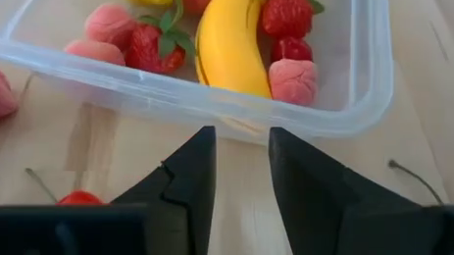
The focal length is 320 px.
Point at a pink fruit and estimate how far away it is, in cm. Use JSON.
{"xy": [291, 73], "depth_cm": 16.2}
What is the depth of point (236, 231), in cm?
15.0
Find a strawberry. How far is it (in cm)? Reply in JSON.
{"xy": [291, 48], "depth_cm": 17.8}
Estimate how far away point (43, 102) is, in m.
0.181
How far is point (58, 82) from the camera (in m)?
0.188
